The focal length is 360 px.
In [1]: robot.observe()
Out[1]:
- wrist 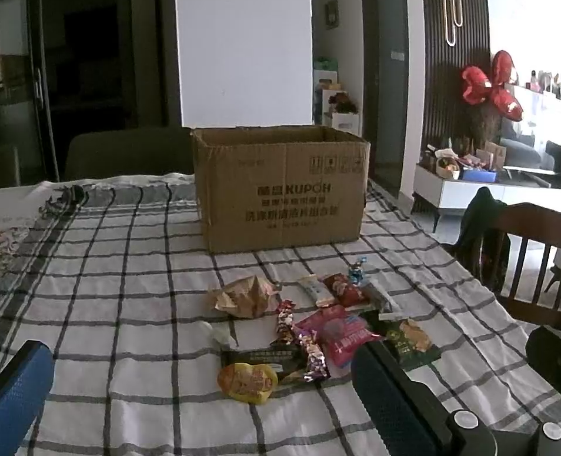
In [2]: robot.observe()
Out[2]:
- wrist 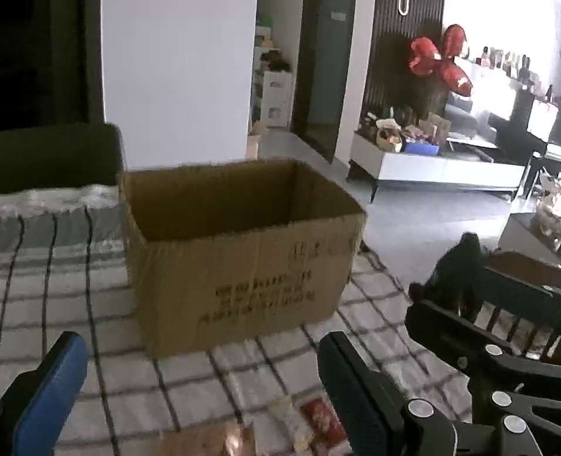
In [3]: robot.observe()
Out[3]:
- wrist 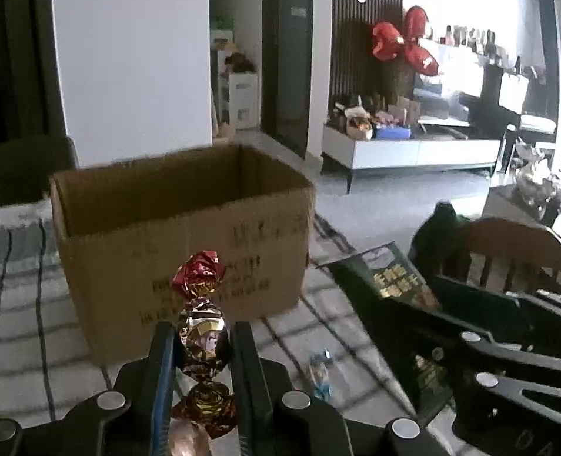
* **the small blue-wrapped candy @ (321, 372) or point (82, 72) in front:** The small blue-wrapped candy @ (321, 372).
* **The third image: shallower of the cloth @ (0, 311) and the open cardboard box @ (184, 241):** The open cardboard box.
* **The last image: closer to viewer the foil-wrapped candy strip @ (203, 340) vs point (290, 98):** The foil-wrapped candy strip @ (203, 340).
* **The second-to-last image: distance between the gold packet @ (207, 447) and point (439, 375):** 283mm.
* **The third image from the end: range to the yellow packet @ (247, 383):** 261mm.
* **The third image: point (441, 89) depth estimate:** 2830mm.
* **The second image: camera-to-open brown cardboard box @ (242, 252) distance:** 308mm.
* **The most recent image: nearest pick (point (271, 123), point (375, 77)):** Point (375, 77).
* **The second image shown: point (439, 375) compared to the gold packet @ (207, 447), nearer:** The gold packet @ (207, 447).
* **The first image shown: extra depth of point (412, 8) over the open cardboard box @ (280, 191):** 1843mm.
